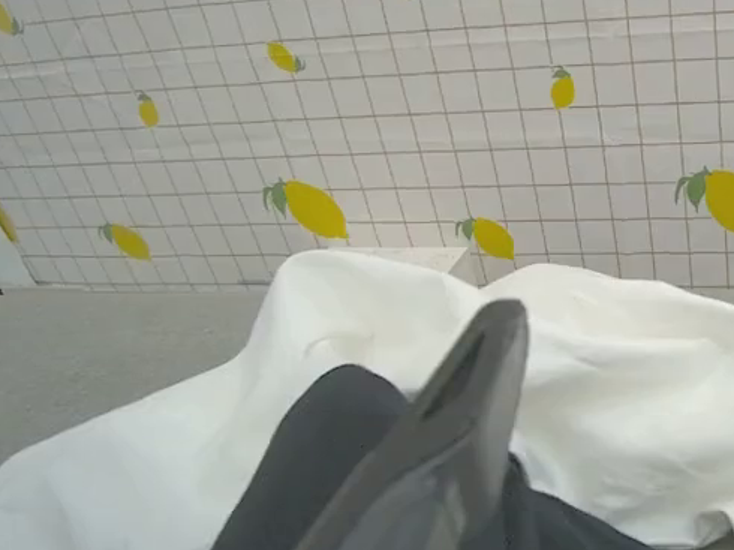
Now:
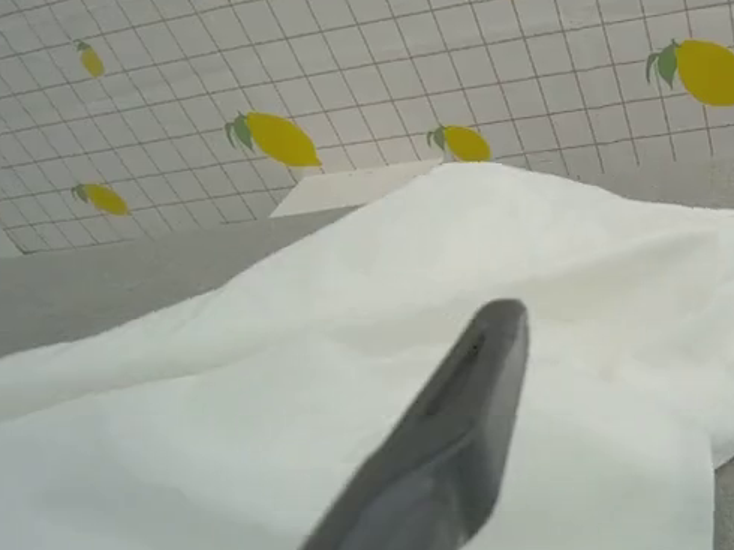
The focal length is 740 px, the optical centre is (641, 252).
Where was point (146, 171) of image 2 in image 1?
[176, 221]
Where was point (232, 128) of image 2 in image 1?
[270, 192]
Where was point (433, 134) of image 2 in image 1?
[462, 224]
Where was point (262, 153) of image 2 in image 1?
[294, 220]
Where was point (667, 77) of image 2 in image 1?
[694, 200]
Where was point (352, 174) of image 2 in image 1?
[377, 252]
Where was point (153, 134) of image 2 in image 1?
[191, 187]
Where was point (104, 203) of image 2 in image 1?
[127, 245]
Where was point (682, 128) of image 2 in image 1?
[702, 250]
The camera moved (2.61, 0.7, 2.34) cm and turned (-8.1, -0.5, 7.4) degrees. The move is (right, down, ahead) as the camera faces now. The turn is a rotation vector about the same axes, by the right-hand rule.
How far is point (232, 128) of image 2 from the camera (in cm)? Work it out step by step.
Match in image 1: (270, 192)
Lens distortion: small
With the camera's turn undone = (270, 192) rotated by (8.1, 0.5, -7.4) degrees = (260, 135)
Shift in x = 260 - 232 = 28 px
Pixels from centre = 260 - 641 = -381 px
Depth = (focal length × move right - pixels from centre × move ahead) / shift = (740 × 2.61 - (-381) × 2.34) / 28 = (1931.4 - (-891.54)) / 28 = 2822.94 / 28 = 100.8 cm
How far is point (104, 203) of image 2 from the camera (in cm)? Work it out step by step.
Match in image 1: (127, 245)
Lens distortion: too large to triangulate
Estimated depth ≈ 112.7 cm
